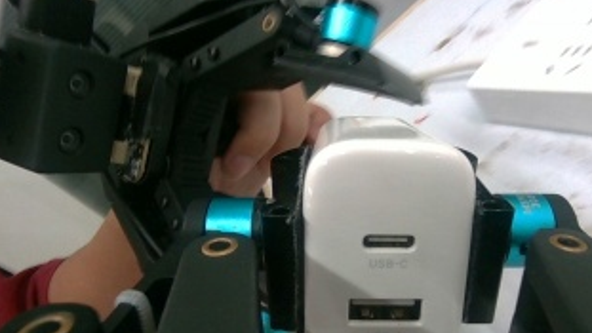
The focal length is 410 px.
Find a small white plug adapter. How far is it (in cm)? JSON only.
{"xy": [389, 187], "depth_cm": 8.0}
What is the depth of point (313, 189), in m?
0.081
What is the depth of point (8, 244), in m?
1.847
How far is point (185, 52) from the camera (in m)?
0.160
